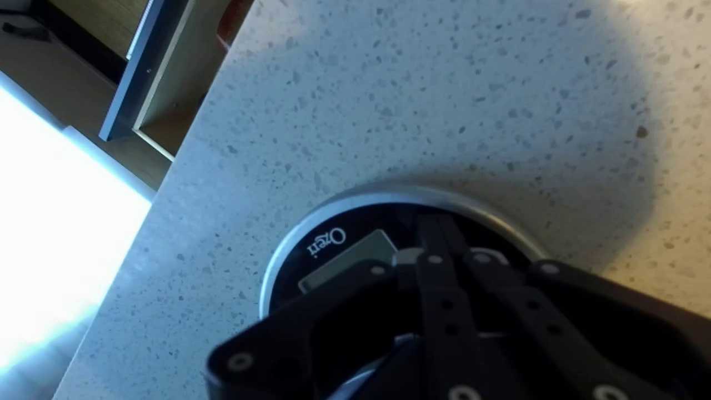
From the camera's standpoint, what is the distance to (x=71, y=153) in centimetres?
89.9

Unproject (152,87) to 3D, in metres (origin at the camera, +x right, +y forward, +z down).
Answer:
(-0.422, 0.836, -0.234)

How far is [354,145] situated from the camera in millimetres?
193

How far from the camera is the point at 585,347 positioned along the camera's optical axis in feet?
0.266

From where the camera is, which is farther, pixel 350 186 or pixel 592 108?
pixel 350 186

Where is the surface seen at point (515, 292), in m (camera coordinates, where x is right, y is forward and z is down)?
(0.040, 0.102, 0.023)

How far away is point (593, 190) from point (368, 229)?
0.320 ft

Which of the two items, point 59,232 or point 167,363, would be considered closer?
point 167,363

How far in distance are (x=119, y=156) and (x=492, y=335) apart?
1058mm

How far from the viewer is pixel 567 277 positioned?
0.379 feet

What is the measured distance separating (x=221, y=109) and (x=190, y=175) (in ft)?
0.139

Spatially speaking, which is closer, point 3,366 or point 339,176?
point 339,176

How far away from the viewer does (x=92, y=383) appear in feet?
0.961

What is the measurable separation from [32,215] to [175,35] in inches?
16.53

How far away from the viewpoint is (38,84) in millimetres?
1004

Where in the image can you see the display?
(348, 261)

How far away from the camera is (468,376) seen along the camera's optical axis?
73 millimetres

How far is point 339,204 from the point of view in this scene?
184 mm
